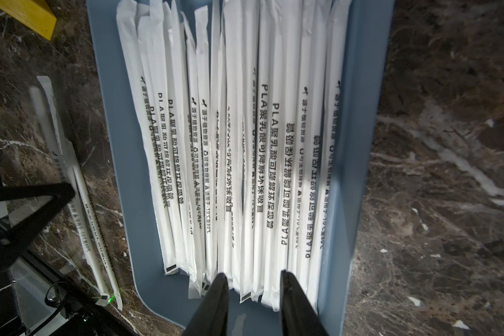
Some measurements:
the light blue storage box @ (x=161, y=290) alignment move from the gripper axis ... left 9.5 centimetres / down 10.5 centimetres
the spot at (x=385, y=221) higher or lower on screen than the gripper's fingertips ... higher
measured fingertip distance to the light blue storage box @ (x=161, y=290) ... 15.4 centimetres
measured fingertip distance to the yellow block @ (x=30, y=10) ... 32.7 centimetres
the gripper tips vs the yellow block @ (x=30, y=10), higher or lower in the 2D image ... lower
